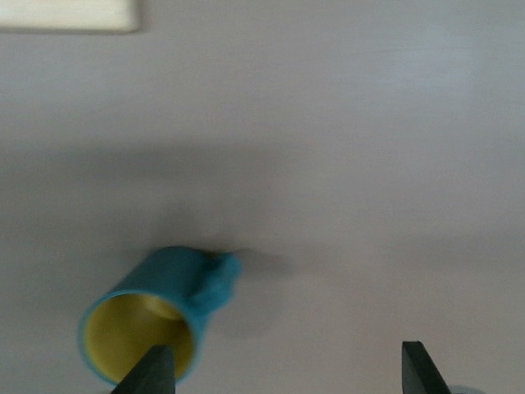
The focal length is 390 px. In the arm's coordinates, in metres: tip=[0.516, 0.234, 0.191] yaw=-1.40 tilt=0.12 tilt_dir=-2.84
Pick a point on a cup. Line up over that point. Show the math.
Cup: pixel (152, 316)
Going straight down, the gripper lands at: (296, 226)
Gap right in the picture ≈ -0.122 m
Gap up in the picture ≈ -0.068 m
Picture right, in the arm's axes = (cos(yaw), sin(yaw)) = (cos(-1.40), sin(-1.40)) = (0.170, -0.985)
Picture up, in the arm's axes = (-sin(yaw), cos(yaw)) = (0.985, 0.170)
Move = gap right × picture right + gap up × picture up = -0.122 × (0.170, -0.985) + (-0.068) × (0.985, 0.170) = (-0.088, 0.109) m
New position = tip + move = (0.516, 0.234) + (-0.088, 0.109) = (0.428, 0.343) m
Distance to move = √((-0.088)² + 0.109²) = 0.140 m
Lined up before the move (within 0.02 m)? 0.140 ≥ 0.02, so no
